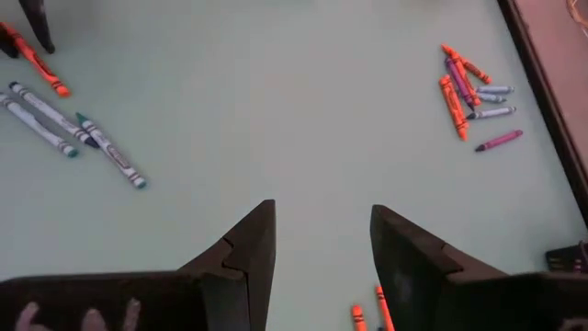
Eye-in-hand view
* **farther of the spot at pixel [485, 202] and the spot at pixel [107, 240]:** The spot at pixel [485, 202]
* **farther of the spot at pixel [564, 115] and the spot at pixel [369, 108]:** The spot at pixel [564, 115]
* **the spot at pixel [457, 92] depth value:** 16.6 inches
* **the spot at pixel [445, 182] depth:** 14.7 inches
* **the spot at pixel [494, 148] distance from viewpoint:** 16.3 inches
* **true distance the spot at pixel [485, 202] to the spot at pixel [564, 115]:** 8.4 inches
